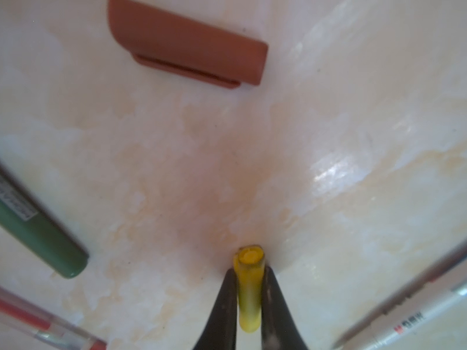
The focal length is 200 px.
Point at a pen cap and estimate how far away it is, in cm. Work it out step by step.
Location: (145, 26)
Endpoints: (108, 22), (262, 71)
Span in the image = √((262 − 108)² + (71 − 22)²) = 162 px
Actual span ≈ 4.4 cm
Depth = focal length × actual span ÷ span in the image = 200 × 4.4 ÷ 162 = 5.4 cm
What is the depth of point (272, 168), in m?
0.08
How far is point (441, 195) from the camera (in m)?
0.08
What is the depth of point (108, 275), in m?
0.10
